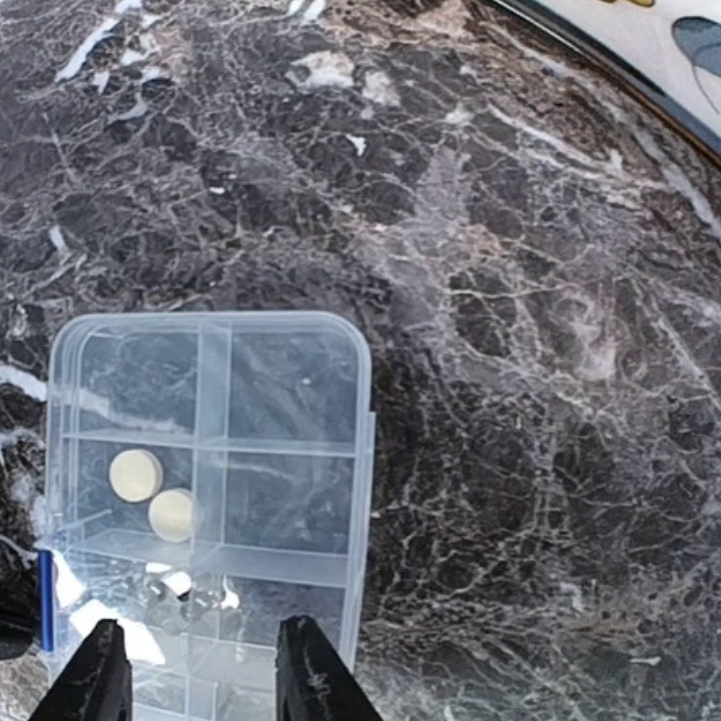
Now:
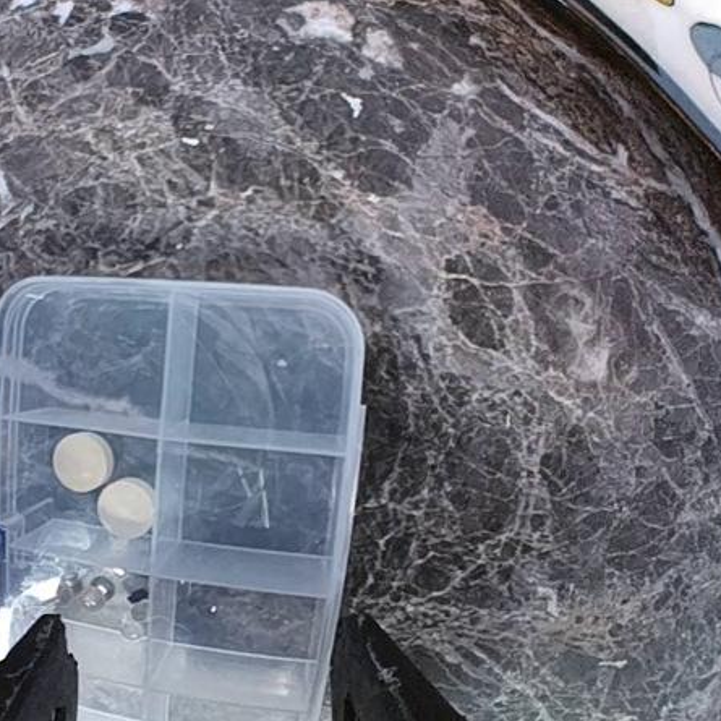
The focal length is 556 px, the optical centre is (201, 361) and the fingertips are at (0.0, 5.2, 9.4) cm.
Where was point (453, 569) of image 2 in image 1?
[475, 567]
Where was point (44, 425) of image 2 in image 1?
[100, 441]
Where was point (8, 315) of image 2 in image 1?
[66, 349]
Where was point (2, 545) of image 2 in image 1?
[63, 547]
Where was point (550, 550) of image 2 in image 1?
[570, 546]
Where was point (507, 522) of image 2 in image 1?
[525, 519]
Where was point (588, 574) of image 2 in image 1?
[612, 569]
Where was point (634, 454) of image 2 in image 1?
[649, 448]
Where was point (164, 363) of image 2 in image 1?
[197, 382]
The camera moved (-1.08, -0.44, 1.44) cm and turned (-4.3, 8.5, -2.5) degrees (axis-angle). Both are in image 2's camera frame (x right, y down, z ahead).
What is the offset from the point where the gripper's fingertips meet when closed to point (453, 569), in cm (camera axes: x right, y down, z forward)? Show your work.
Same point in image 1: (475, 567)
Lens distortion: large, but it has little effect on this depth
Corrected for the turn = (475, 567) rotated by (4.3, -8.5, 2.5) degrees = (366, 520)
Shift in x = 366 - 453 = -87 px
Pixels from centre = 366 - 201 = 165 px
Depth = (focal length * move right - pixels from centre * move ahead) / shift = (556 * (-1.08) - 165 * 1.44) / (-87) = (-600.48 - 237.6) / (-87) = -838.08 / (-87) = 9.6 cm
Right of the camera ≈ 4.9 cm
Down from the camera ≈ 4.1 cm
From the fingertips = (right, down, depth) - fingertips = (4.9, 4.1, 9.6) - (0.0, 5.2, 9.4) = (4.9, -1.1, 0.2) cm
Would the fingertips close on that exact spot? maybe
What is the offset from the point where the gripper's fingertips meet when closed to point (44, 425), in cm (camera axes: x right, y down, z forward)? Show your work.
Same point in image 1: (100, 441)
Lens distortion: too large to triangulate
Depth by eye ≈ 11.3 cm
Right of the camera = (x - centre x) * depth / focal length = (44 - 201) * 11.3 / 556 = -3.2 cm
Down from the camera = (y - centre y) * depth / focal length = (425 - 361) * 11.3 / 556 = 1.3 cm
From the fingertips = (right, down, depth) - fingertips = (-3.2, 1.3, 11.3) - (0.0, 5.2, 9.4) = (-3.2, -3.9, 1.9) cm
Would the fingertips close on that exact spot? no
